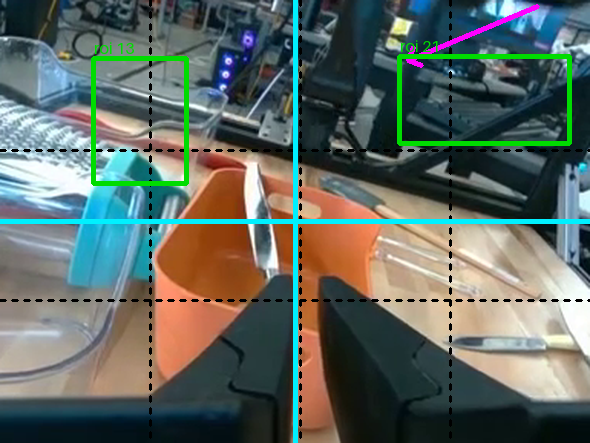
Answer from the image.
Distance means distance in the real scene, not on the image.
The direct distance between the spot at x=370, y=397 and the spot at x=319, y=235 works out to thirty-five centimetres.
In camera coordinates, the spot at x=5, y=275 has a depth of thirty-three centimetres.
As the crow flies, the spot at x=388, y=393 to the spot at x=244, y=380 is two centimetres.
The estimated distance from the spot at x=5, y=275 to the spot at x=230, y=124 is forty-five centimetres.
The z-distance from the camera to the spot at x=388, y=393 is seven centimetres.
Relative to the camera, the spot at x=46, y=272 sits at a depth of thirty-two centimetres.
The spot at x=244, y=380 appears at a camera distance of six centimetres.
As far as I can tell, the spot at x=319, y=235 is forty-two centimetres from the camera.
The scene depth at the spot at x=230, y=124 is seventy-three centimetres.
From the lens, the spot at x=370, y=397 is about seven centimetres away.
